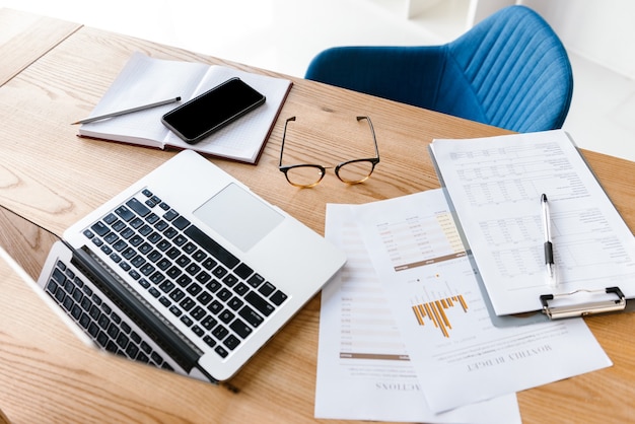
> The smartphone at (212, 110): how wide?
57 mm.
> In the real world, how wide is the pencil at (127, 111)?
6 mm.
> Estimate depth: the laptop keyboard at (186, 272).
979 mm.
